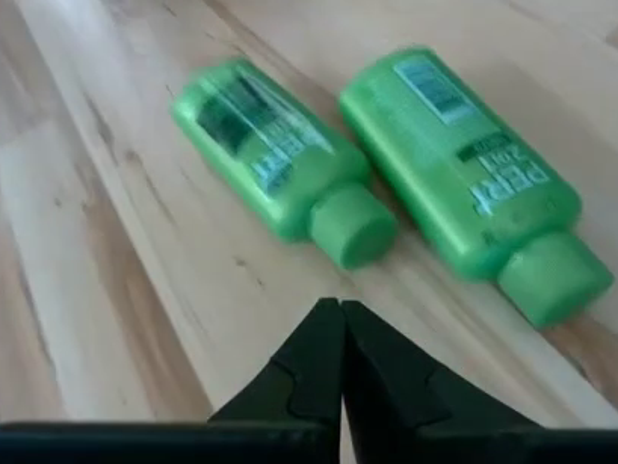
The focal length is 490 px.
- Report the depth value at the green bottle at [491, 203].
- 125 mm.
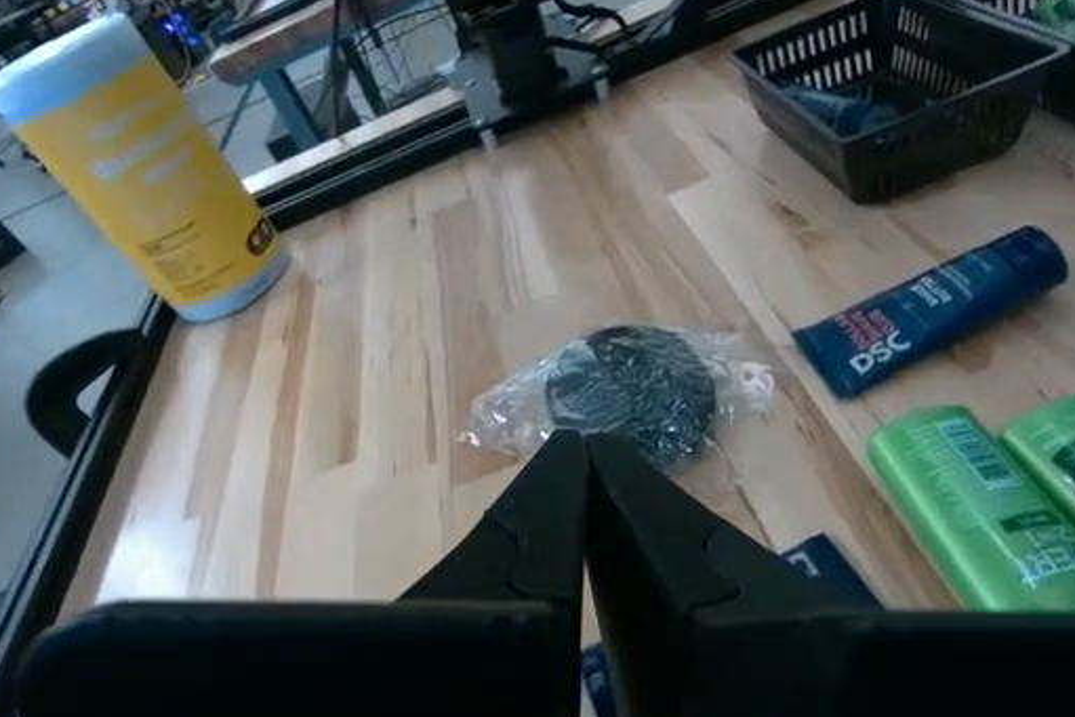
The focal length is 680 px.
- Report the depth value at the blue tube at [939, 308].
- 280 mm.
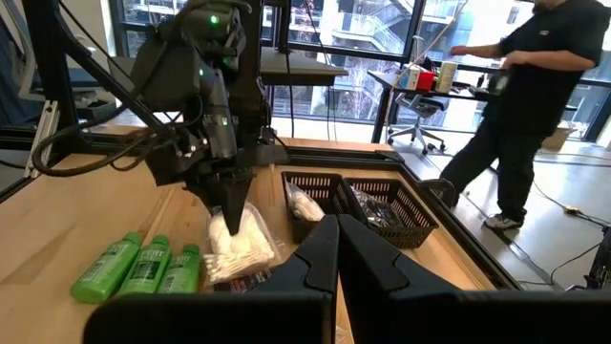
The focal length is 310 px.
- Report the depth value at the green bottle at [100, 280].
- 336 mm.
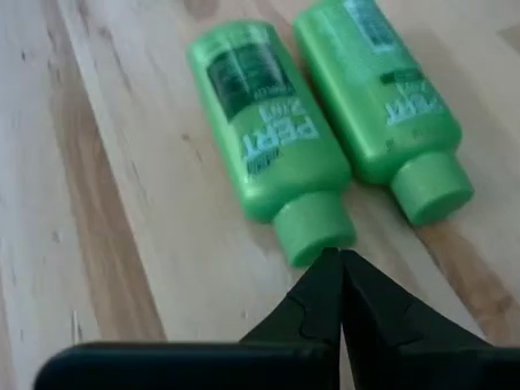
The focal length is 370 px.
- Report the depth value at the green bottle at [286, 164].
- 109 mm.
